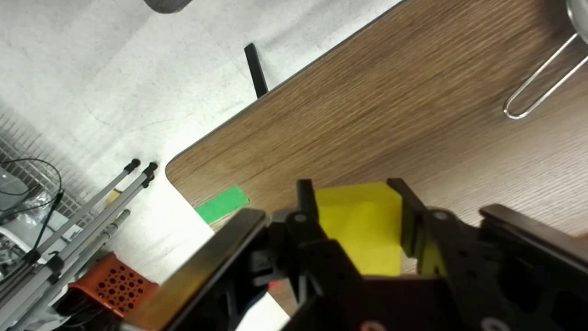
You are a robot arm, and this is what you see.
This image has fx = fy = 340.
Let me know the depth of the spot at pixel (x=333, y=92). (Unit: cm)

29.9 centimeters

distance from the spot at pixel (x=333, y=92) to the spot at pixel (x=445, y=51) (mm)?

96 millimeters

